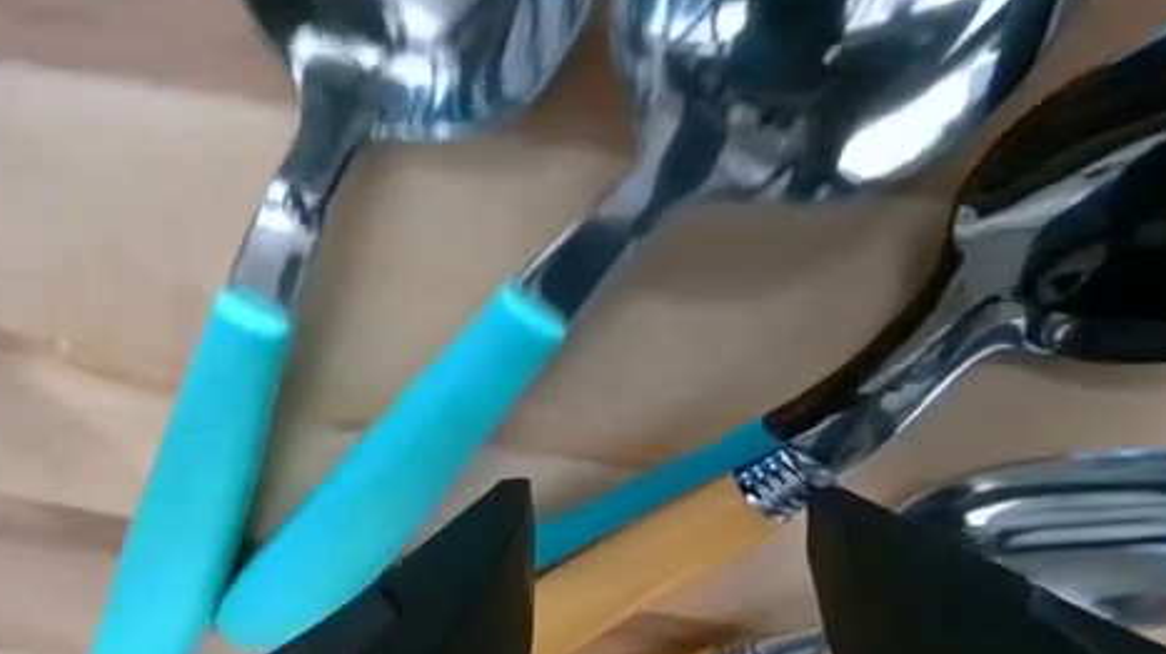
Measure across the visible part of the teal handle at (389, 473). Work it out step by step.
Actual span: about 1.5 cm
Opposite edges: (358, 445), (430, 510)
Span in the image = sqrt((430 - 358)^2 + (510 - 445)^2) = 97 px
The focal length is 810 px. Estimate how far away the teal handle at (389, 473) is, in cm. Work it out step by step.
Depth = focal length * actual span / span in the image = 810 * 1.5 / 97 = 12.5 cm
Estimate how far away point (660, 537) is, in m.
0.12
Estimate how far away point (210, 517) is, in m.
0.13
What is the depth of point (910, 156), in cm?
8.2
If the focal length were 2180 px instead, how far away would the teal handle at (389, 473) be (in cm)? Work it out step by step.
Depth = focal length * actual span / span in the image = 2180 * 1.5 / 97 = 33.7 cm
